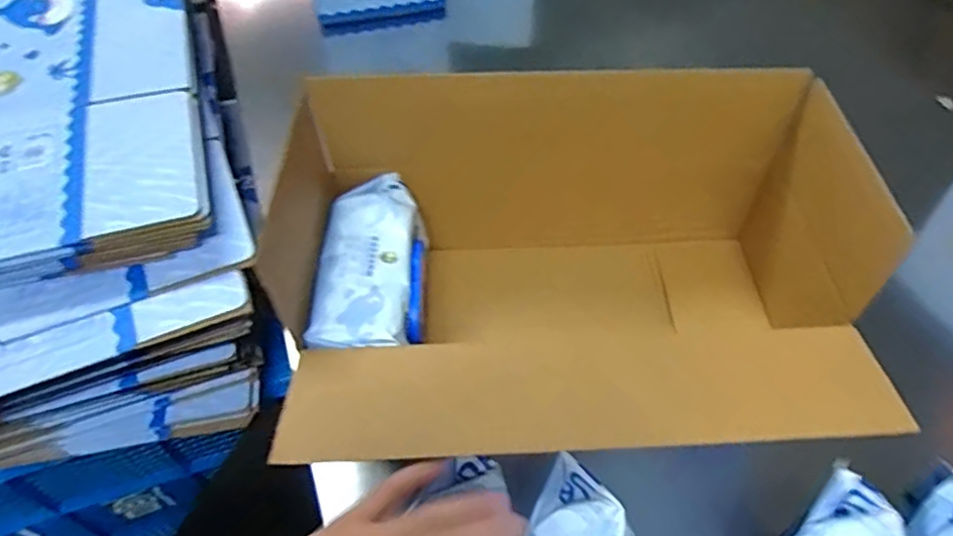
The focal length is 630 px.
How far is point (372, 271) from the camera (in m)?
0.502
